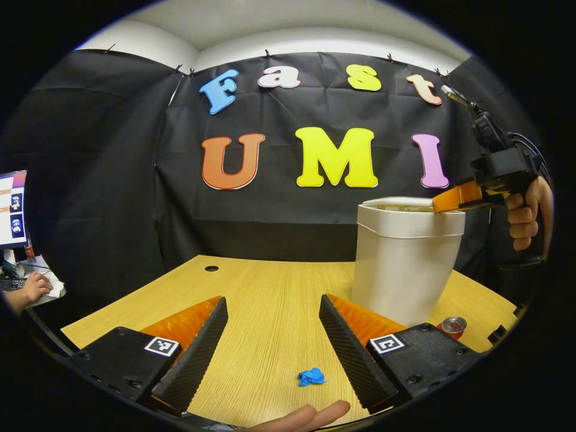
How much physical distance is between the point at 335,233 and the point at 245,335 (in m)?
0.534

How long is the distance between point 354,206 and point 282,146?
40.5 cm

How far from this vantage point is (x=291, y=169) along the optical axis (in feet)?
2.491

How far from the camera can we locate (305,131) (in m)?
0.742

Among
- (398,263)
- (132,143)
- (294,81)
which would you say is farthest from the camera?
(294,81)

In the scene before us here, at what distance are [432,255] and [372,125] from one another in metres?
0.715

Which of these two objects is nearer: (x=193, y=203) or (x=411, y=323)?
(x=411, y=323)

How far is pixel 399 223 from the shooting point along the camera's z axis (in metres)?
0.248

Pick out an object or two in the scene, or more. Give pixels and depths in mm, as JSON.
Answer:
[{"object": "desk", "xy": [266, 288], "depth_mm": 507}]

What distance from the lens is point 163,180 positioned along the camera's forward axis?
76.3cm

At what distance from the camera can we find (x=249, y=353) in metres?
0.245

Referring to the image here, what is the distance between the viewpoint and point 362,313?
0.110 meters

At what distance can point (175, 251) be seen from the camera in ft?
2.616

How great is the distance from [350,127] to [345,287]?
707mm

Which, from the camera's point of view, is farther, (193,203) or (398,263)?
(193,203)

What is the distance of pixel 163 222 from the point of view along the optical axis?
77.1 cm

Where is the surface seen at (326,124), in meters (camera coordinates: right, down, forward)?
(0.172, -0.447, 0.731)

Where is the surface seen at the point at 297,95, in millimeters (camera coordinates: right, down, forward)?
(54, -651, 742)
